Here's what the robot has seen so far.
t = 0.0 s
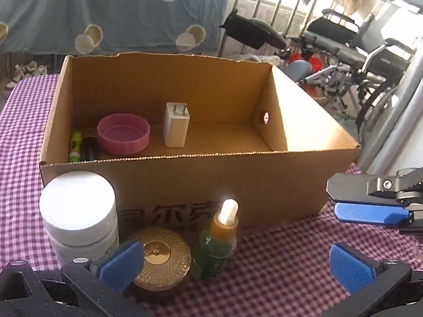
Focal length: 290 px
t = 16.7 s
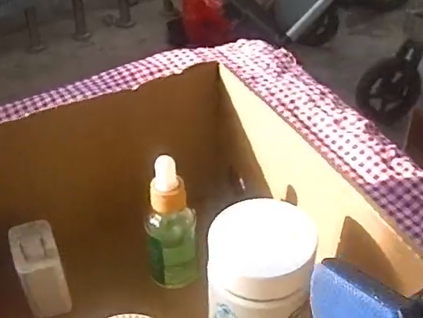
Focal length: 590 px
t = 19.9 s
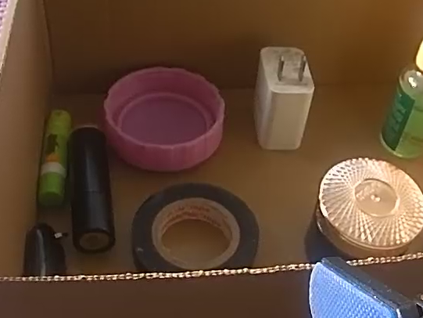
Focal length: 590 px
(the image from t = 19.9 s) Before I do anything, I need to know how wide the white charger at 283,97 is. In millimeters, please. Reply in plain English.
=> roughly 31 millimeters
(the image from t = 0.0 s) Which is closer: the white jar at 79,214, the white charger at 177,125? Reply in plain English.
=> That's the white jar.
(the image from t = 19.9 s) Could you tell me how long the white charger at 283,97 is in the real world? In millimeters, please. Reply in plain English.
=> Roughly 58 millimeters at its longest.
